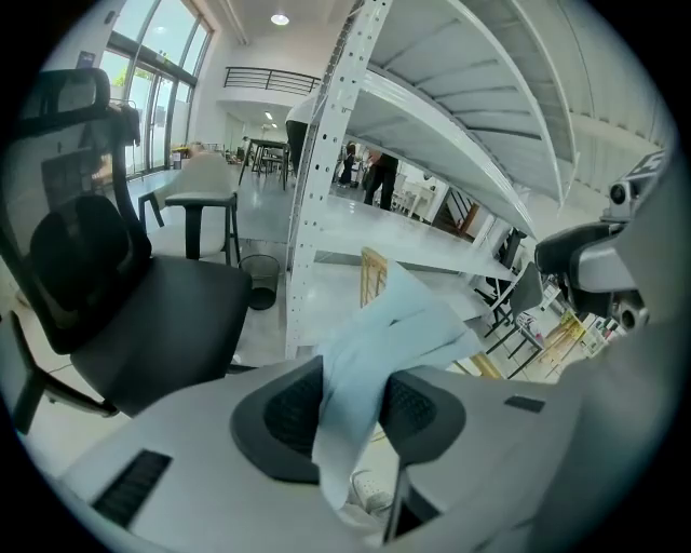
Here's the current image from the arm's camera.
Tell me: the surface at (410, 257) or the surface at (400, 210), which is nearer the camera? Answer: Between the surface at (410, 257) and the surface at (400, 210), the one that comes first in depth is the surface at (410, 257).
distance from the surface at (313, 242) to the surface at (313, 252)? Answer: A string stretched from the surface at (313, 242) to the surface at (313, 252) would measure 2.8 cm.
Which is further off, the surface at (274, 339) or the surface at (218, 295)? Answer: Of the surface at (274, 339) and the surface at (218, 295), the camera is farther from the surface at (274, 339).
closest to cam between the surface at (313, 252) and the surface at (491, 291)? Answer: Of the surface at (313, 252) and the surface at (491, 291), the camera is closer to the surface at (313, 252).
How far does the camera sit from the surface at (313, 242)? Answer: In this image, the depth of the surface at (313, 242) is roughly 38.6 cm.
